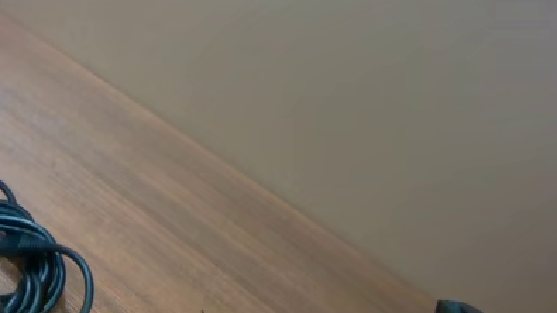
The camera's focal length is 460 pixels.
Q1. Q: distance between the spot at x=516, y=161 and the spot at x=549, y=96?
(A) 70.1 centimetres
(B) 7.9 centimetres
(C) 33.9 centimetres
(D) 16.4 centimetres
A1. B

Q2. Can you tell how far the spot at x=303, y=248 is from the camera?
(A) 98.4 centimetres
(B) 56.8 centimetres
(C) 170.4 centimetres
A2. B

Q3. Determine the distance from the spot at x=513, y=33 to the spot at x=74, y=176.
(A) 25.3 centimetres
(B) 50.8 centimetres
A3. B

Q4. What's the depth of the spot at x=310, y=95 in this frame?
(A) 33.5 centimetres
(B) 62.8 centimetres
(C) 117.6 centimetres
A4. B

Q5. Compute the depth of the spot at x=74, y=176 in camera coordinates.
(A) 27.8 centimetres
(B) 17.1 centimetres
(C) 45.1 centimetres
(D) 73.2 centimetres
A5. C

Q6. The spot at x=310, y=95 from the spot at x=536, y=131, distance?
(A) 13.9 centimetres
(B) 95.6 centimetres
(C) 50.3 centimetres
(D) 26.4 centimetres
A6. D

